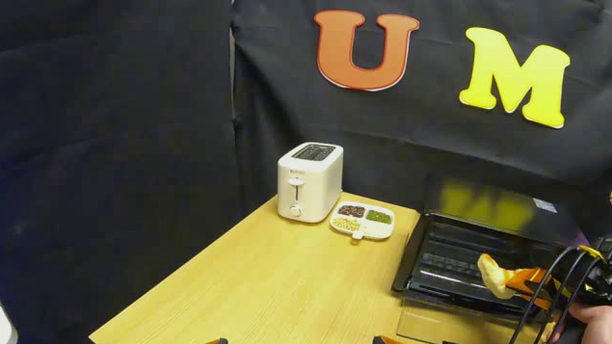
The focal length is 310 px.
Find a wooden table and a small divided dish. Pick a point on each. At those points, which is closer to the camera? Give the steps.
Wooden table: pixel (275, 314), depth ≈ 48.2 cm
Small divided dish: pixel (361, 221), depth ≈ 77.9 cm
Compare the depths: 48.2 < 77.9
Closer to the camera: wooden table
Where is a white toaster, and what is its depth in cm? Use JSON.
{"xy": [308, 181], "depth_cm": 70.4}
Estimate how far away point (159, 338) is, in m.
0.393
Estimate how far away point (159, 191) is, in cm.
79.8
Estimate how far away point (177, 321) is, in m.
0.431
